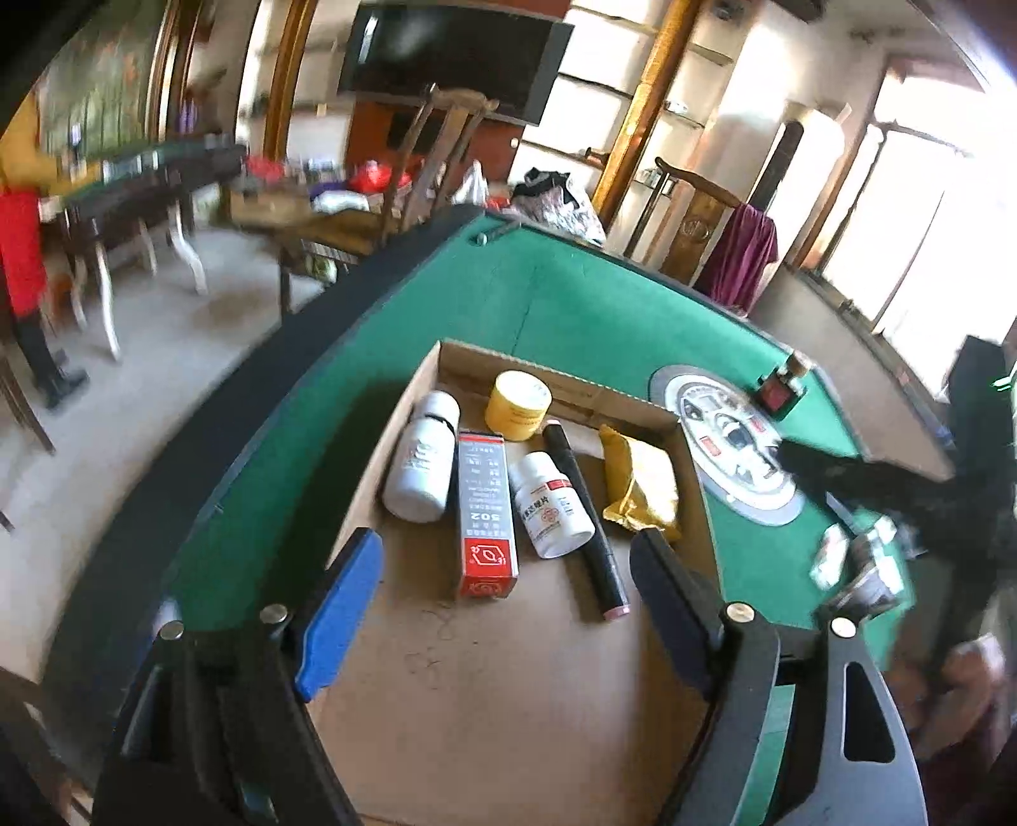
At what distance from the camera does the yellow jar appear? Answer in cm. Looks like 25.5 centimeters.
Judging from the image, how far is the red label at (559, 485) from the round grey hub at (738, 439)? Answer in cm. I get 28.2 centimeters.
Is it the crumpled yellow packet or the red-and-grey carton that's closer to the camera? The red-and-grey carton is closest.
The plain white bottle or the green felt table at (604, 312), which one's closer? The plain white bottle, I think.
Width across the red-and-grey carton, please. Answer in cm. About 2.8 centimeters, judging by the image.
What's the straight distance from the plain white bottle at (423, 455) over to the crumpled yellow packet at (642, 487)? Answer in cm. Best guess: 13.9 centimeters.
